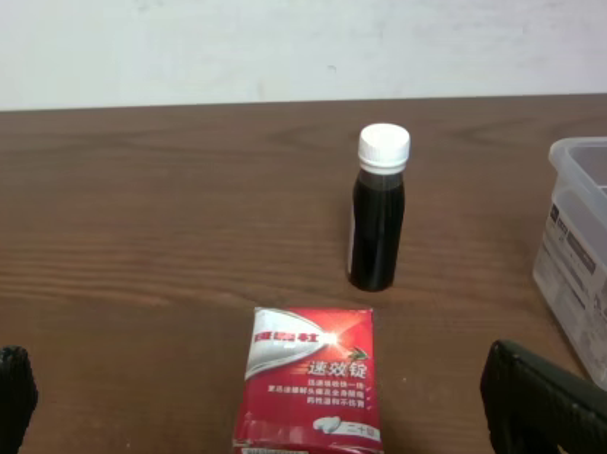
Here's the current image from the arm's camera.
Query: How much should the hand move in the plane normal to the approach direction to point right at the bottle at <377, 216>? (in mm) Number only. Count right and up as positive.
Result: 83, -67
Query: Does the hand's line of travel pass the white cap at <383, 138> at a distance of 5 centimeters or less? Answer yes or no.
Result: No
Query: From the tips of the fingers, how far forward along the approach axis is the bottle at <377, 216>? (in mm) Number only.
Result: 192
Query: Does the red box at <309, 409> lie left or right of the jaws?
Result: right
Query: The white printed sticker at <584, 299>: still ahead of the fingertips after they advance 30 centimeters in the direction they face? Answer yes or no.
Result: No
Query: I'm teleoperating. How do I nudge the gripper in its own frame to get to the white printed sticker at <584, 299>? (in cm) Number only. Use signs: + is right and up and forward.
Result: 19.5, -9.7, 14.7
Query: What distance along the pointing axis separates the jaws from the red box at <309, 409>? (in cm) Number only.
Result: 6.8
